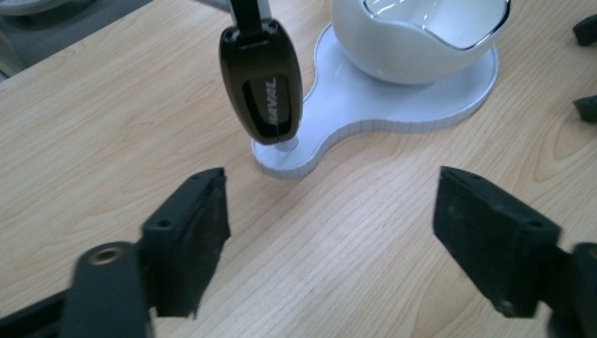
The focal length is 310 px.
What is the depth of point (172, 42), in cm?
35.2
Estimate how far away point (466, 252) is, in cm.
8.6
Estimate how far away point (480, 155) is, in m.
0.243
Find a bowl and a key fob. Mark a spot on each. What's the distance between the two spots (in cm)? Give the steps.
Bowl: pixel (411, 40), depth ≈ 20.1 cm
Key fob: pixel (258, 54), depth ≈ 14.8 cm
Gap in the image plane ≈ 9.9 cm
Depth gap = 20.1 - 14.8 = 5.3 cm
Distance = √(gap in the image plane² + depth gap²) = √(9.9² + 5.3²) = 11.2 cm
